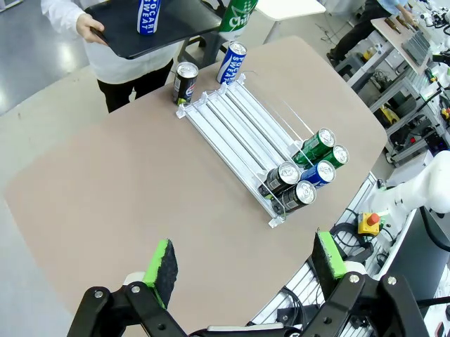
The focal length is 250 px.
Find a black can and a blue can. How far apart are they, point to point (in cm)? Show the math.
Black can: pixel (283, 177), depth ≈ 51.6 cm
Blue can: pixel (149, 10), depth ≈ 48.9 cm
Difference in the image plane ≈ 48.6 cm
Depth difference = 51.6 - 48.9 = 2.7 cm
Total distance = √(difference in the image plane² + depth difference²) = √(48.6² + 2.7²) = 48.7 cm
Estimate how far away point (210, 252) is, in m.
0.541
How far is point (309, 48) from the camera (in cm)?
95.4
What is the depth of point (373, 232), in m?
0.790
